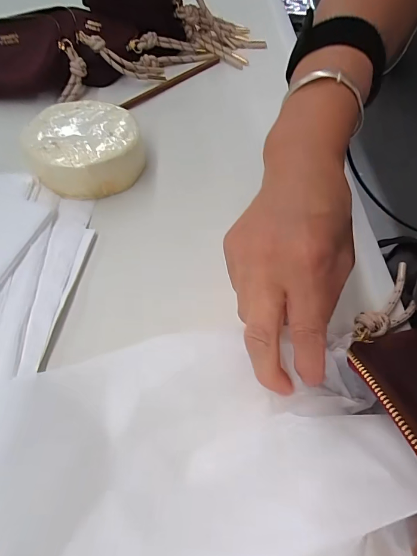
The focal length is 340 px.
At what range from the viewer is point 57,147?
10.90 inches

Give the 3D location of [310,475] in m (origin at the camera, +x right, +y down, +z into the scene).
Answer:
(0.046, 0.089, 0.154)

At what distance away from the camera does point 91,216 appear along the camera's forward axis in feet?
0.924

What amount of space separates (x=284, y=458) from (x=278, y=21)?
3.428ft

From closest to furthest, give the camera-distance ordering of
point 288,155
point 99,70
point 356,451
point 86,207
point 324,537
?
point 324,537, point 356,451, point 288,155, point 86,207, point 99,70

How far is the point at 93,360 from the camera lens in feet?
0.701

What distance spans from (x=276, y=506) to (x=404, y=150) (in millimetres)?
475

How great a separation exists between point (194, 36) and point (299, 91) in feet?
0.943

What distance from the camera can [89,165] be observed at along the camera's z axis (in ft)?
0.882

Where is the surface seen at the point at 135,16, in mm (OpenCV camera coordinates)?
(-88, -316, 412)

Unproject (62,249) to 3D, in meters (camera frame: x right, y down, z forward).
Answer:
(-0.111, -0.022, 0.259)

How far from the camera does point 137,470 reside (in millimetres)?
166

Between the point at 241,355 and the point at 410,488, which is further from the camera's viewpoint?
the point at 241,355

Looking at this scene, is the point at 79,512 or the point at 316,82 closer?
the point at 79,512

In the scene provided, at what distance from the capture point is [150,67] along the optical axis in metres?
0.399

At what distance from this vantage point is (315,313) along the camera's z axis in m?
0.178

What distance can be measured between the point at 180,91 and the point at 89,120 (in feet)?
0.469

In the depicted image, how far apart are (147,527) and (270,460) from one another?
6.2 cm

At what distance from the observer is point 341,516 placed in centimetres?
13.9

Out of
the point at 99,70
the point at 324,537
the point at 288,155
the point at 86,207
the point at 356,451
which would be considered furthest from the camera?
the point at 99,70

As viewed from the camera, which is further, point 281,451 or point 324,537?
point 281,451

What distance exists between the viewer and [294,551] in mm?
132

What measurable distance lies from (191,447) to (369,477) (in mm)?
84
